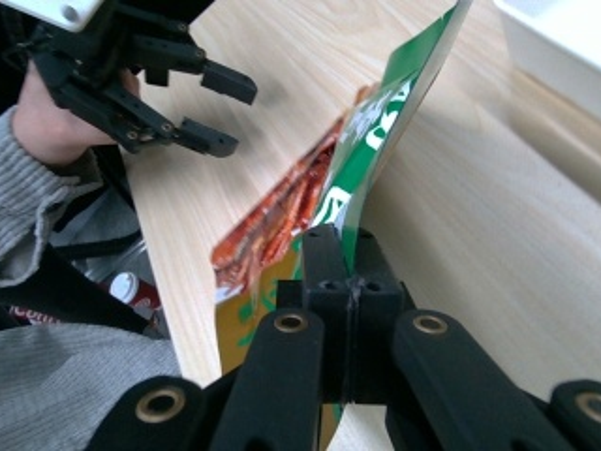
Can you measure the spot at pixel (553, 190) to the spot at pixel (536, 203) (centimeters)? 1.0
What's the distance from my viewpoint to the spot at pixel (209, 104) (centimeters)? 37.4
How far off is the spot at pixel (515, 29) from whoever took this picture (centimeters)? 19.8
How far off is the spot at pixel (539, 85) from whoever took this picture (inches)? 8.8
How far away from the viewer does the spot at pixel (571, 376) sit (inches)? 6.6
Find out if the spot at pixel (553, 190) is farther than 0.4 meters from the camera No.
